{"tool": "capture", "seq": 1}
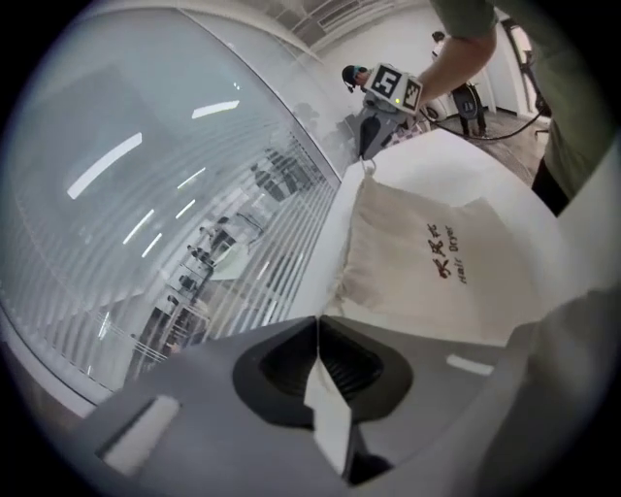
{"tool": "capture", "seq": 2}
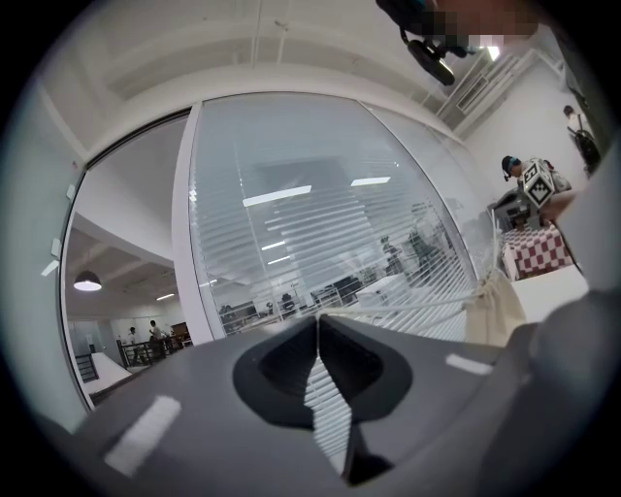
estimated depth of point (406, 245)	48 centimetres
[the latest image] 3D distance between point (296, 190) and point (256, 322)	38 centimetres
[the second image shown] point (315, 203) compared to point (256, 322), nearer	point (256, 322)
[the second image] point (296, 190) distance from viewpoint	44 centimetres
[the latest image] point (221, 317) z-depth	28 centimetres
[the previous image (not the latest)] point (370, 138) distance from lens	26 centimetres
